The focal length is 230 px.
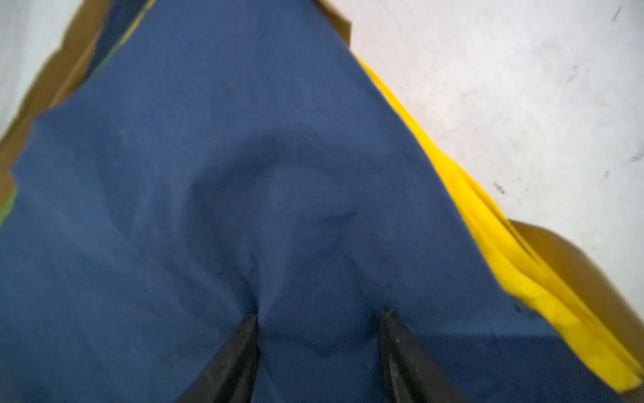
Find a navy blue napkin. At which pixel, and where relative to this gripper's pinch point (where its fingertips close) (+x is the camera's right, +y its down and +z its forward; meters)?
(243, 140), offset (-0.027, -0.069, -0.016)

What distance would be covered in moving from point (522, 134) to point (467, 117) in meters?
0.03

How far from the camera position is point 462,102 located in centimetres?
10.8

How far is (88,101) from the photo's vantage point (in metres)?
0.08

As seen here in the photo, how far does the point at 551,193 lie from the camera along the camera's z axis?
106 mm

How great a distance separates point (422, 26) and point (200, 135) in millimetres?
112

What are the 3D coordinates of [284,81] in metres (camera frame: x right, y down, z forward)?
(-0.011, -0.038, 0.079)

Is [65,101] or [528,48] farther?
[528,48]

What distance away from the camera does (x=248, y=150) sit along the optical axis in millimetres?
80

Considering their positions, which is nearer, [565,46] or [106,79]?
[106,79]

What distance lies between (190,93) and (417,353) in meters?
0.11

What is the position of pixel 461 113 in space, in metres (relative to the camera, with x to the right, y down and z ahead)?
(0.069, -0.037, 0.109)

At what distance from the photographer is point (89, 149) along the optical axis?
0.269 feet

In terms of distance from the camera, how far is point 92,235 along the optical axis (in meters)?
0.08

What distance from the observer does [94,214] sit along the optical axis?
8.3 cm

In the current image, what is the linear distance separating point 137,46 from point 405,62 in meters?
0.11

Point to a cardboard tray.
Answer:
[575, 265]

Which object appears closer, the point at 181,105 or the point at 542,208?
the point at 181,105

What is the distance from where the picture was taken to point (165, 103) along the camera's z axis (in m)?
0.08
